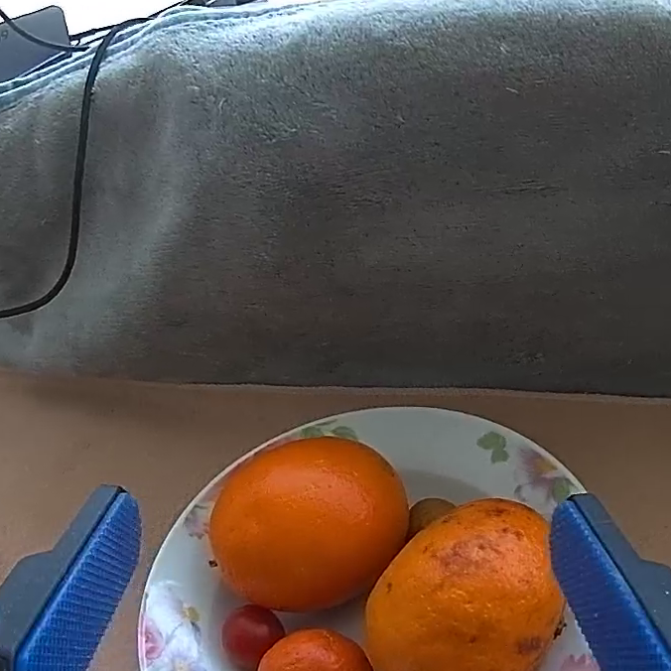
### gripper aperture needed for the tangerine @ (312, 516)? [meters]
~0.073 meters.

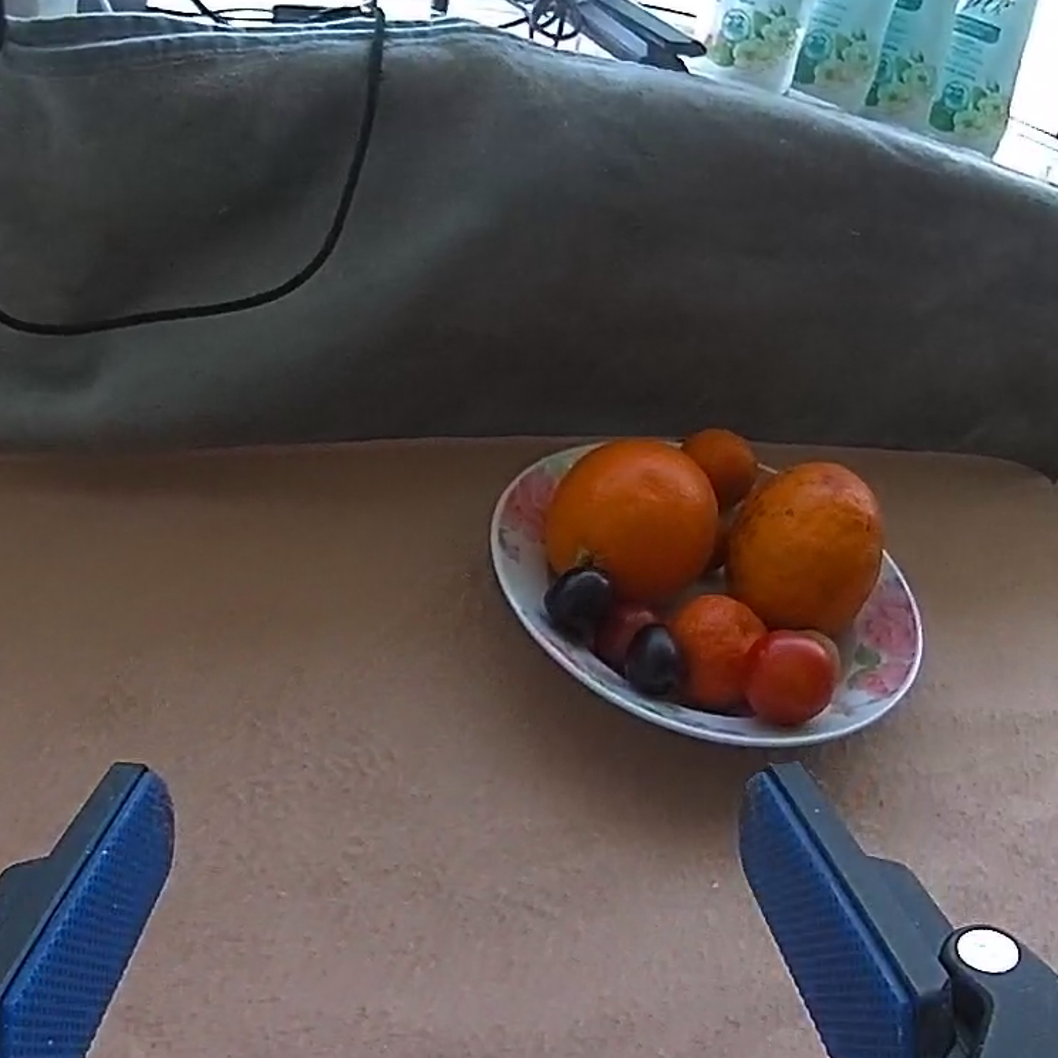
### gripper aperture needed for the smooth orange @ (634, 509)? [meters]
~0.064 meters.

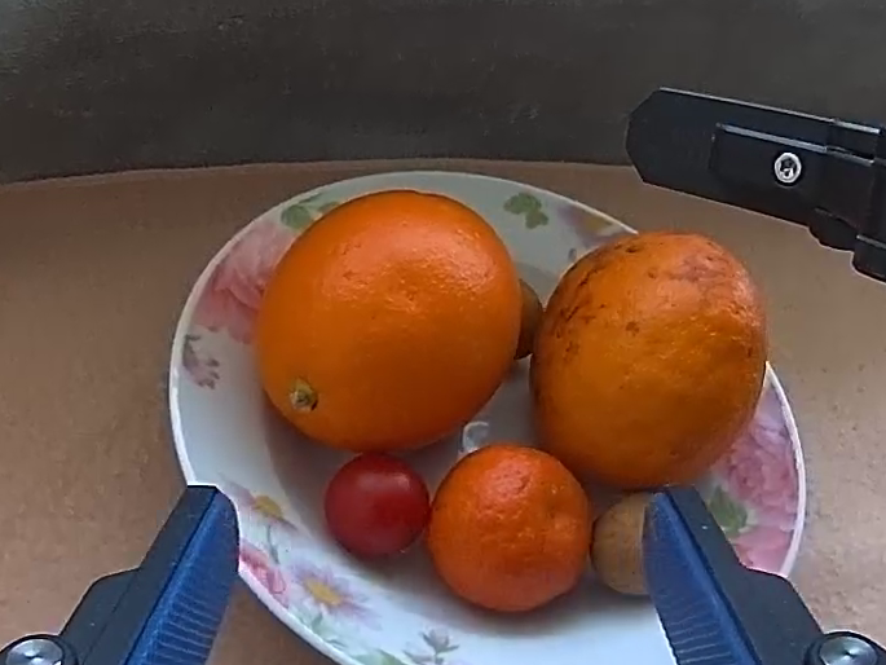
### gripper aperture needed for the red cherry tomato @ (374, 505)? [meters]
~0.025 meters.

